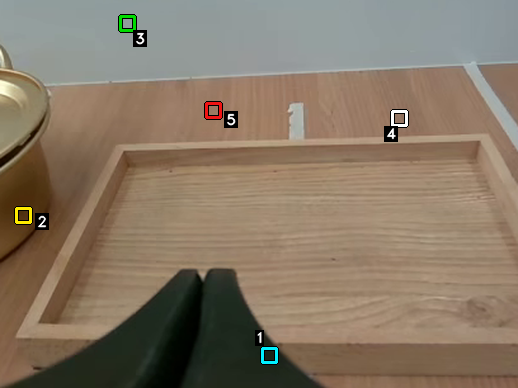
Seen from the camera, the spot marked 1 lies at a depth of 76 mm.
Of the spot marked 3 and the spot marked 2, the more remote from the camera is the spot marked 3.
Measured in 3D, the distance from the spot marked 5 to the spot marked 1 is 369 mm.
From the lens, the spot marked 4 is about 395 mm away.
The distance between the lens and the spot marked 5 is 430 mm.
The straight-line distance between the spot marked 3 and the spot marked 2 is 223 mm.
